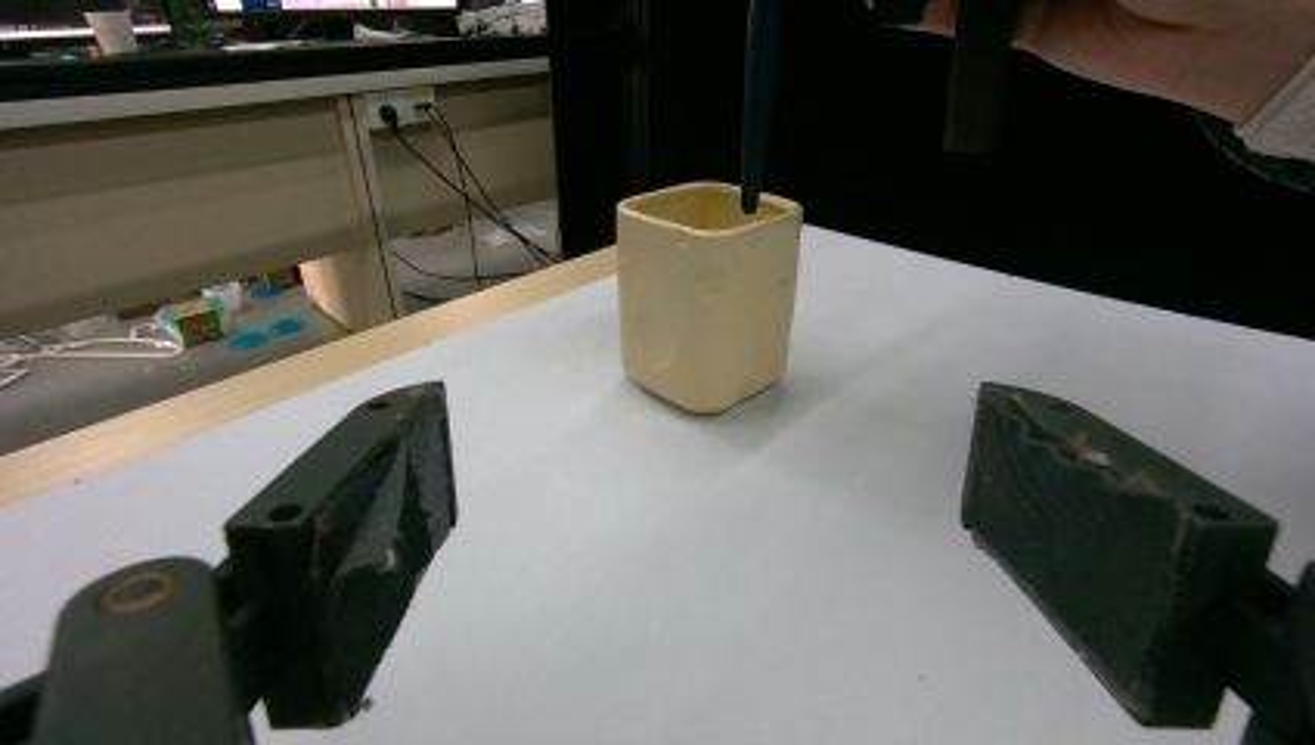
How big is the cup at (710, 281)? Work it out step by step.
Real size ≈ 13.8 cm
Endpoints: (710, 181), (710, 411)
Size in pixels = 411 − 181 = 230 px
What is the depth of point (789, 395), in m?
0.407
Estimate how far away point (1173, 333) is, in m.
0.488
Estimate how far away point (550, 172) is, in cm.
191.6
